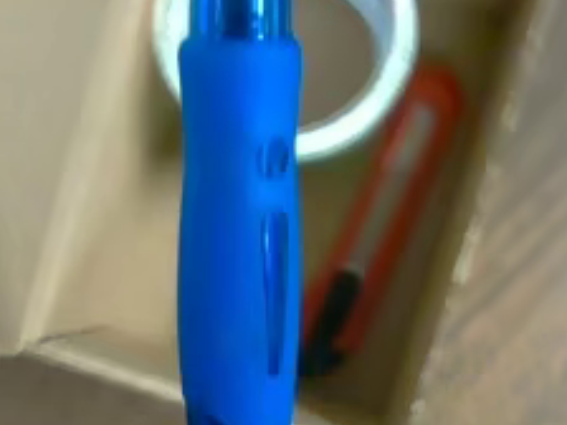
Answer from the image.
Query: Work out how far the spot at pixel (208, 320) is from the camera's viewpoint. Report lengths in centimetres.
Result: 7.7 cm
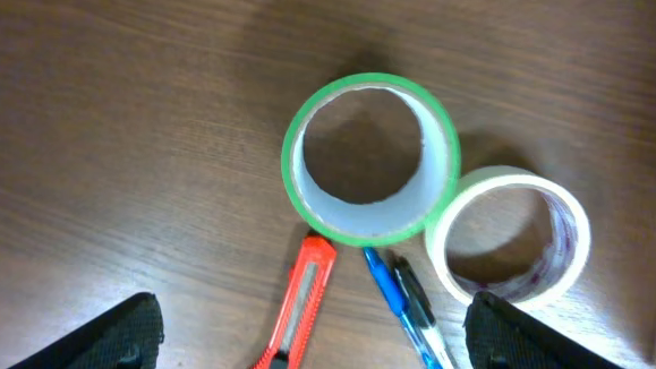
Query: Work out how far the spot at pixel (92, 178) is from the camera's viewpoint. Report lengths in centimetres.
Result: 24.7 cm
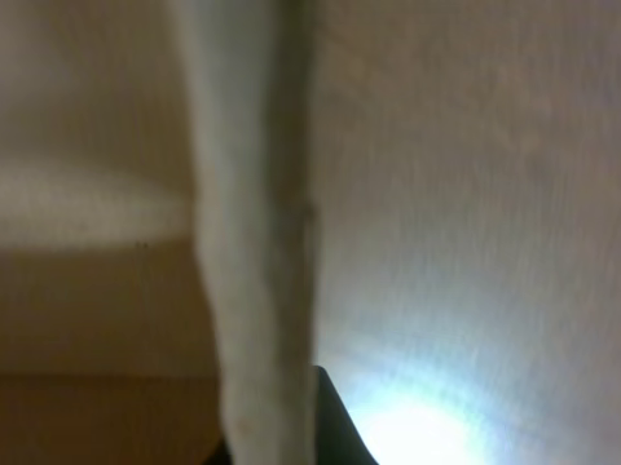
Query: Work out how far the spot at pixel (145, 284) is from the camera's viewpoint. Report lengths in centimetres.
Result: 25.9 cm
